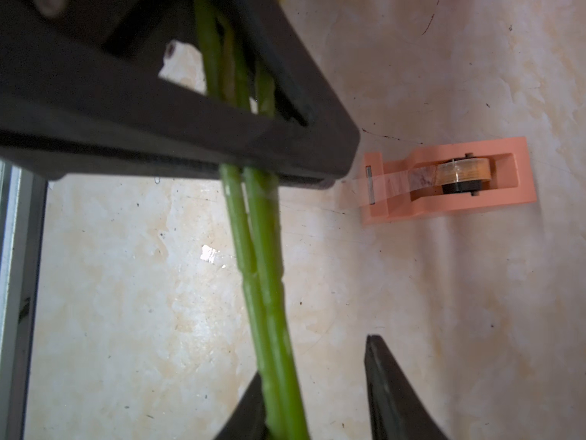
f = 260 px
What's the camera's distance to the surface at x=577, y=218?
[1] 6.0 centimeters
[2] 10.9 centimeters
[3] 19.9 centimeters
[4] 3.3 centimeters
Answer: 3
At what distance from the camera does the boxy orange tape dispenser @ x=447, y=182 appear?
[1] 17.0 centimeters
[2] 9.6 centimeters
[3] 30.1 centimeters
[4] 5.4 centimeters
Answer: 1
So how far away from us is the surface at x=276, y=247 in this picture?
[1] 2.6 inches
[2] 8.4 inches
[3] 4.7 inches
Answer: 1
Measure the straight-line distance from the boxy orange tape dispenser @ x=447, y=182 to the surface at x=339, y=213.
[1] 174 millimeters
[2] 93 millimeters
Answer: 2
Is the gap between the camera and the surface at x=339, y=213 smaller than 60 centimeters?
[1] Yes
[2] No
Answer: 1
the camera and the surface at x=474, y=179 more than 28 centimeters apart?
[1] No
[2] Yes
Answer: 1
